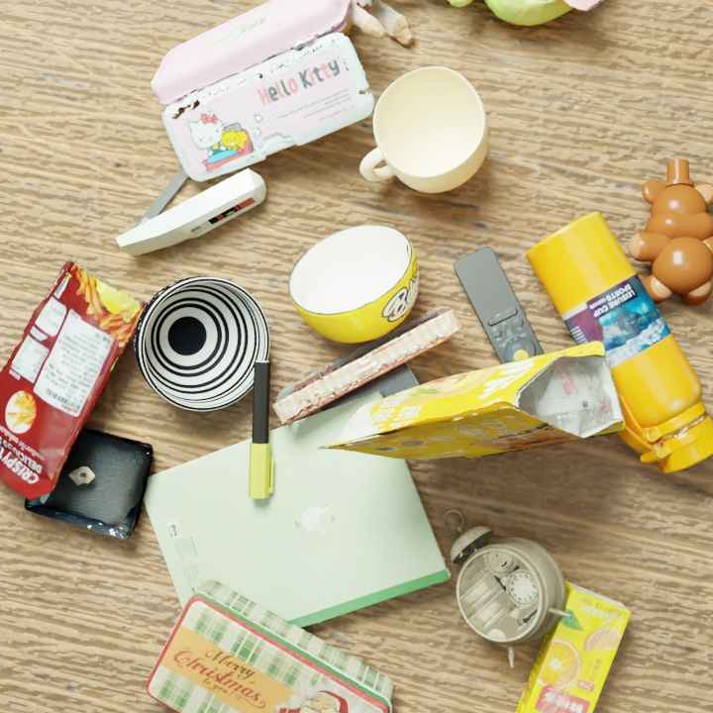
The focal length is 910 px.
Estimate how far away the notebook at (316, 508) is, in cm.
83.6
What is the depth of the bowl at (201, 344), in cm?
83.0
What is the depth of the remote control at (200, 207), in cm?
85.0
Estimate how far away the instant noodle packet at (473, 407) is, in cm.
71.8
